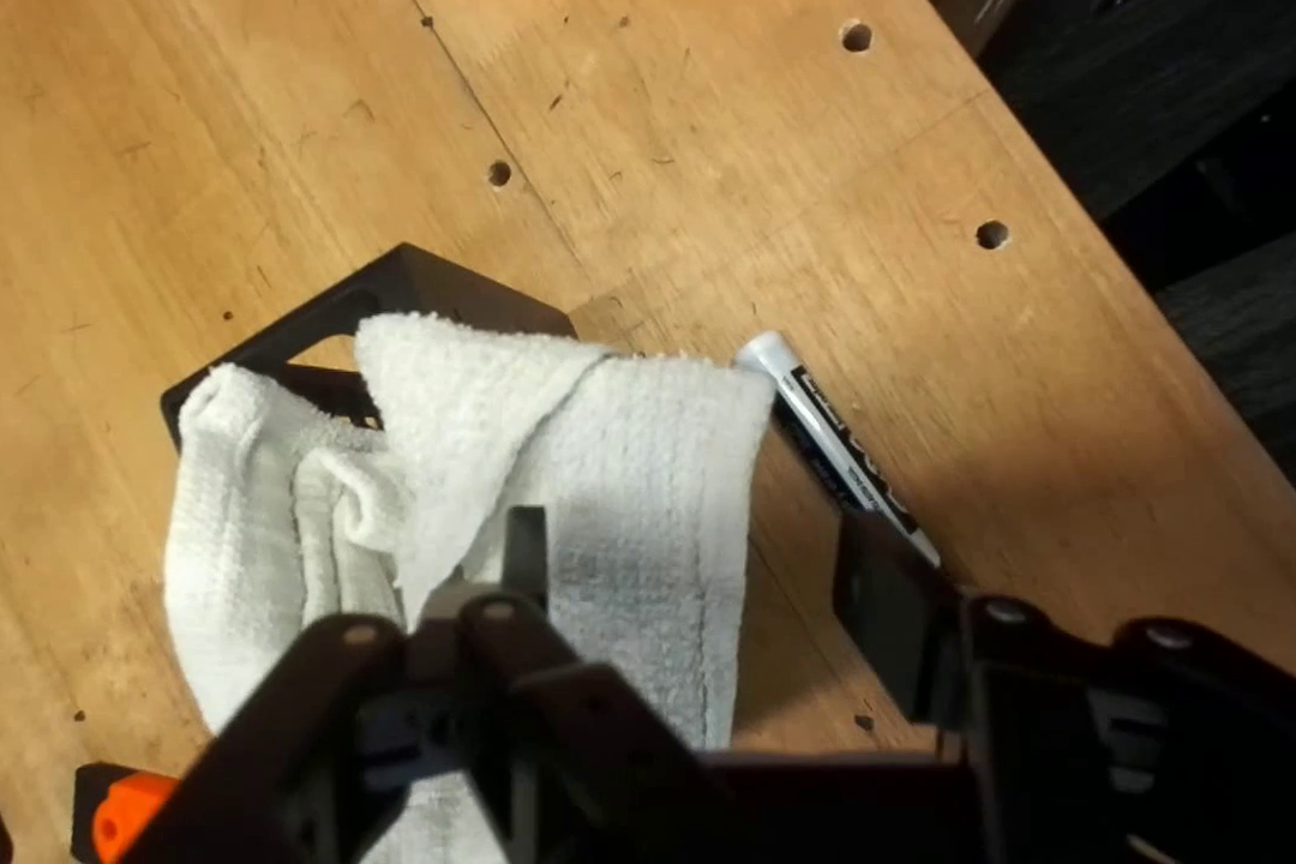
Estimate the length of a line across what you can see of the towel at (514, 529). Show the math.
Physical span ≈ 13.4 cm
Opposite edges: (172, 517), (745, 538)
Span in pixels = √((745 - 172)² + (538 - 517)²) = 573 px
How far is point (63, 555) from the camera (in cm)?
40.7
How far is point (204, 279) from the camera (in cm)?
38.1
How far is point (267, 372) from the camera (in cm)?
22.8
